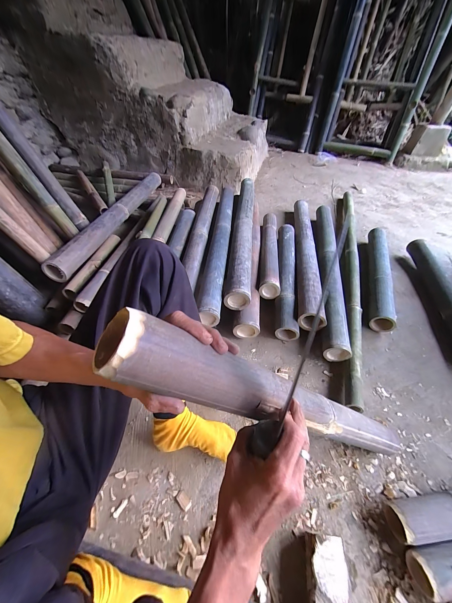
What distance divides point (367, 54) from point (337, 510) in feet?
7.187

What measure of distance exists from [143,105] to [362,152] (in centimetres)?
149.5

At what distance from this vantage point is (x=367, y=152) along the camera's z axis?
5.367 feet

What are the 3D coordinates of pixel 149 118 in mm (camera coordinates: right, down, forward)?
(-457, -1090, 1366)

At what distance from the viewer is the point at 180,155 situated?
140.5 centimetres

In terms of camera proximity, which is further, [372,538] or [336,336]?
[336,336]

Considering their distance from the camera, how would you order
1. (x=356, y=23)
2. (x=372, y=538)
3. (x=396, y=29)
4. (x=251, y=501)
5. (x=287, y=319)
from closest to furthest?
(x=251, y=501), (x=372, y=538), (x=287, y=319), (x=356, y=23), (x=396, y=29)

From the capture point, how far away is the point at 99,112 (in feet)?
4.513

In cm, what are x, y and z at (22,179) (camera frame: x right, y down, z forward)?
(-70.6, -42.1, 79.5)

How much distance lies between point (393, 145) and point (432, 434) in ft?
5.961

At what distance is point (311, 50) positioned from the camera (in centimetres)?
131.4

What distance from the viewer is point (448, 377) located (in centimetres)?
64.9

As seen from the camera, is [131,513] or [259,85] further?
[259,85]

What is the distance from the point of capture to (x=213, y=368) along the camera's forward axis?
0.703 ft

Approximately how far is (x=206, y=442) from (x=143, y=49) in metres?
2.013

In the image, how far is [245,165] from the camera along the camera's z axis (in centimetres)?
132.5

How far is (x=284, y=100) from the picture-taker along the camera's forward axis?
1.557 metres

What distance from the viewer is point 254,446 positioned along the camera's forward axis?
0.790 feet

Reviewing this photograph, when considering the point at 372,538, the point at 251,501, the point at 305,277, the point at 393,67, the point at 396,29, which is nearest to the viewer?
the point at 251,501

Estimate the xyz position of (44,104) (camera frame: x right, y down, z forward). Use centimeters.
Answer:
(-113.0, -122.3, 142.8)

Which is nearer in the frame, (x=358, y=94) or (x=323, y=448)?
(x=323, y=448)

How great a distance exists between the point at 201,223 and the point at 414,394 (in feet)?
2.957

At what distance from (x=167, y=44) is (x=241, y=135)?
31.40 inches
